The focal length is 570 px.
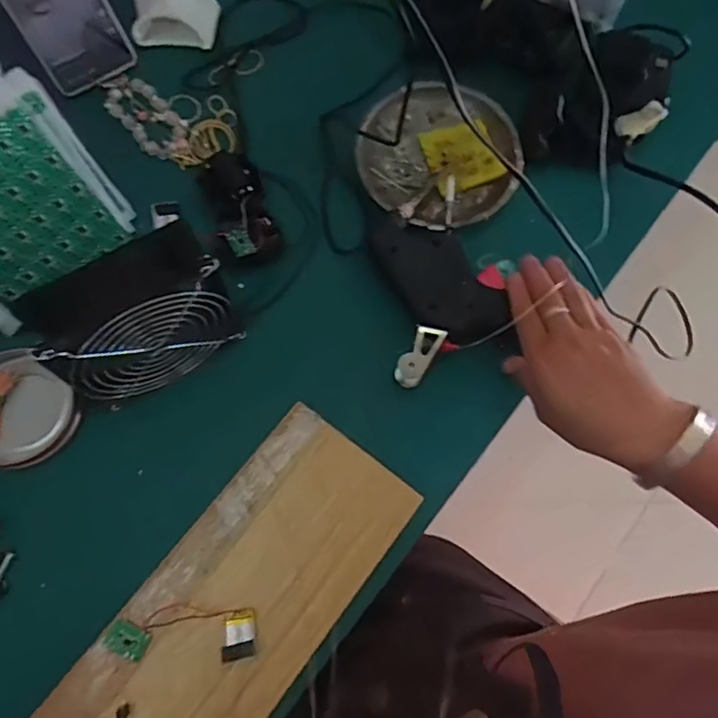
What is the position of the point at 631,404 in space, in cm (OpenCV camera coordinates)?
(17.4, 2.9, 36.7)

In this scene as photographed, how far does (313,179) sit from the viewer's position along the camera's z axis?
0.515 meters

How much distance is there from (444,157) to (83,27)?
0.350 metres

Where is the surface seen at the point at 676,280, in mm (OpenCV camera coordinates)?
(303, -75, 548)

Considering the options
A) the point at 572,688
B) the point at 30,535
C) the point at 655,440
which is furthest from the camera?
the point at 30,535

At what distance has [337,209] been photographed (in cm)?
50.5

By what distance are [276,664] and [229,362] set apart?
0.217 m

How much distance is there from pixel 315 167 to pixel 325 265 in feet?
0.322

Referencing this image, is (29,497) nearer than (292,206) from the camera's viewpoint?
Yes

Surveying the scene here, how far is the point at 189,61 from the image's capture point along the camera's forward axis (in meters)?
0.554

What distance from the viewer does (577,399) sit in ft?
1.253

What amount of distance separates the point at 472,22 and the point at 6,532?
0.598 m

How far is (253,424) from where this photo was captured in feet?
1.469

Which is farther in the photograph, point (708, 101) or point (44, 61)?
point (708, 101)

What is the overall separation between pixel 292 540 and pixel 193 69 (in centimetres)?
44.6

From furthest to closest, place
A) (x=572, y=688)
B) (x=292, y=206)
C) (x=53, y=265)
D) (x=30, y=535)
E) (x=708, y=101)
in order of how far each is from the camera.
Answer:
(x=708, y=101) > (x=292, y=206) > (x=53, y=265) > (x=30, y=535) > (x=572, y=688)

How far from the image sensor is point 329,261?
1.598 ft

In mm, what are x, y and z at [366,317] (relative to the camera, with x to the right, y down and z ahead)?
(6, -34, 462)

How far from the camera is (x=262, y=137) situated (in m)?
0.528

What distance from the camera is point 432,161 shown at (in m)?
0.524

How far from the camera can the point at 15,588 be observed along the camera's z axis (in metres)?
0.396

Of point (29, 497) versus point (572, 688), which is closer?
point (572, 688)

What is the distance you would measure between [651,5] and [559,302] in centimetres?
77.6
